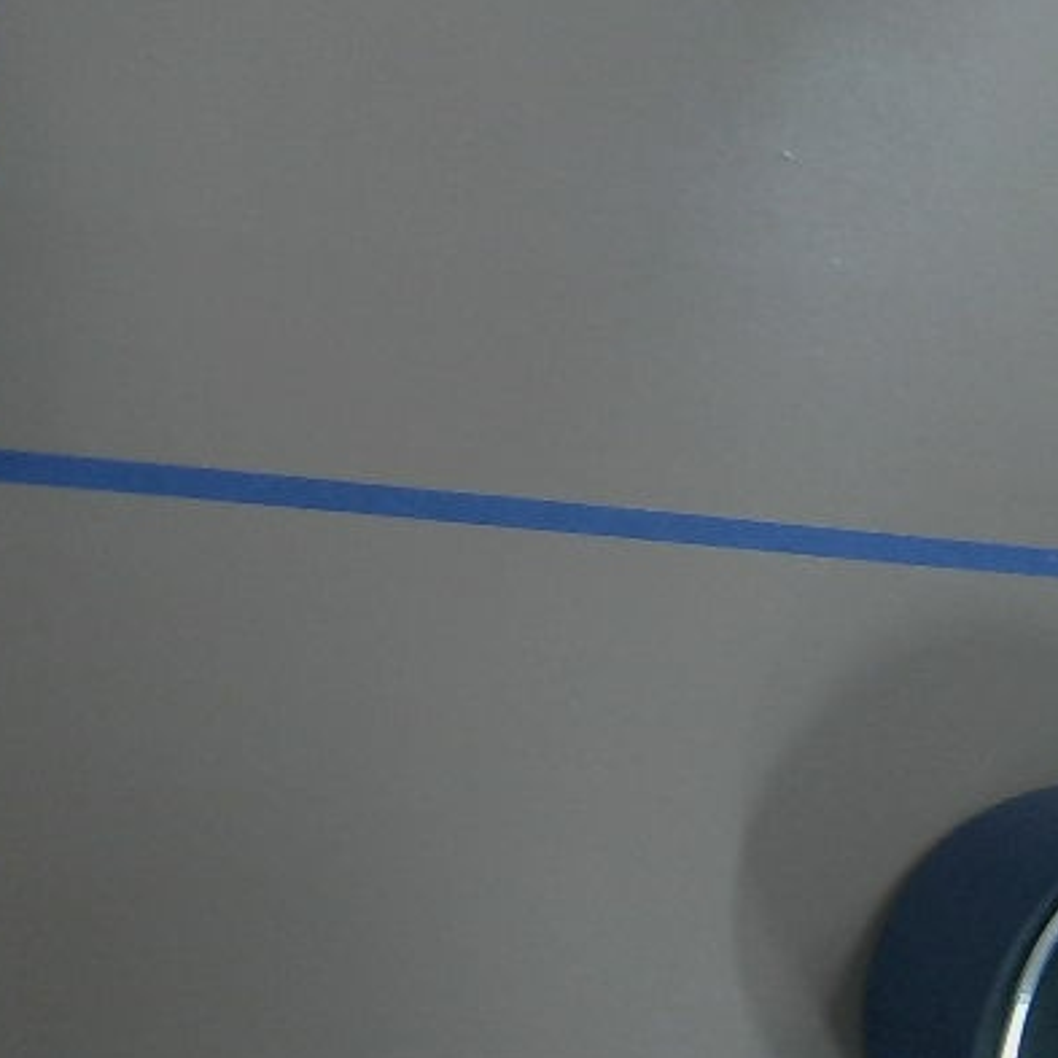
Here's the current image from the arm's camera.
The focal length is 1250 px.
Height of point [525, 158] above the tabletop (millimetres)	0
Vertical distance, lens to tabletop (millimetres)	401
